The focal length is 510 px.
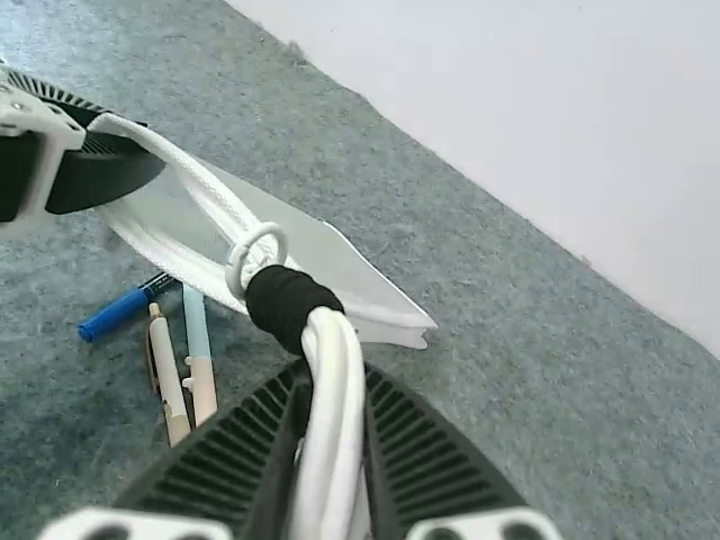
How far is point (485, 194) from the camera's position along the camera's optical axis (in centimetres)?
52.9

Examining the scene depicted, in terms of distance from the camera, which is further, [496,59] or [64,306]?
[496,59]

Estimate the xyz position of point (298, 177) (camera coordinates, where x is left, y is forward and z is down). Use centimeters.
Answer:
(6.6, 46.6, -8.7)

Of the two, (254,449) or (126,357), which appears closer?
(254,449)

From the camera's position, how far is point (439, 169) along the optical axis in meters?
0.54

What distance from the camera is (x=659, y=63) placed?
0.39 m

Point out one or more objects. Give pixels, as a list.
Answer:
- zip cord (327,339)

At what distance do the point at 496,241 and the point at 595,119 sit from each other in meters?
0.13

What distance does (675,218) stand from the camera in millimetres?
433

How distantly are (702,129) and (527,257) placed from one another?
169mm

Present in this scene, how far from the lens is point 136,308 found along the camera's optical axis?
31.9 centimetres

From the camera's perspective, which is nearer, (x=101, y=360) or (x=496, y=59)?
(x=101, y=360)

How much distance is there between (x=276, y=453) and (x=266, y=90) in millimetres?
516

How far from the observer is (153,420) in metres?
0.28

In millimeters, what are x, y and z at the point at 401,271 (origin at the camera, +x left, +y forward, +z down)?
(-26, 423, 0)

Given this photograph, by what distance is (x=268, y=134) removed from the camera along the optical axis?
1.623 ft

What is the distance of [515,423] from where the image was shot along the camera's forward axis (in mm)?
355

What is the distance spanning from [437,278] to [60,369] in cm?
27.5
